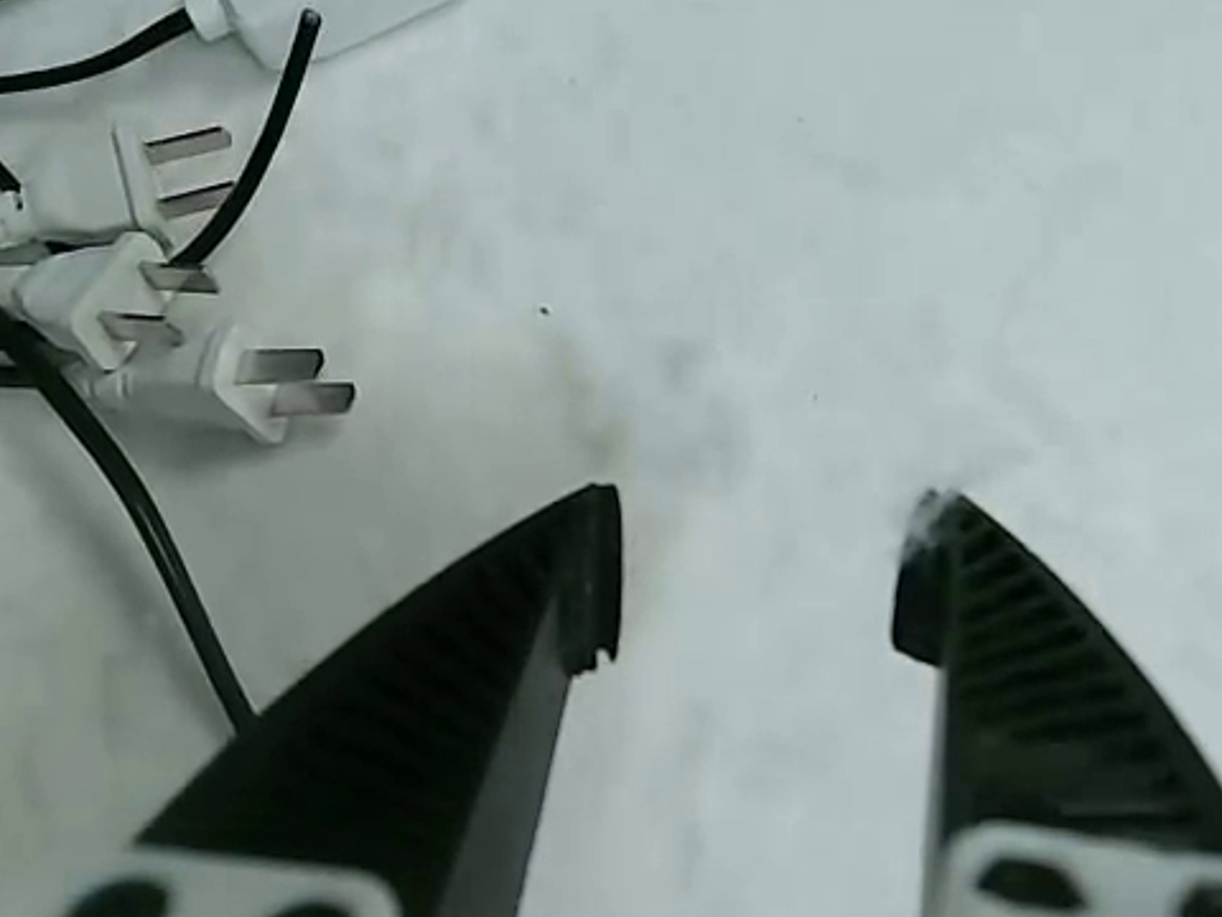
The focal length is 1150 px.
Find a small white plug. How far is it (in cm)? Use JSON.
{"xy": [225, 380], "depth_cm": 19.8}
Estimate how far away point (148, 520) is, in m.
0.20
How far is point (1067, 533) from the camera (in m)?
0.20
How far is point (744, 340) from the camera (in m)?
0.22
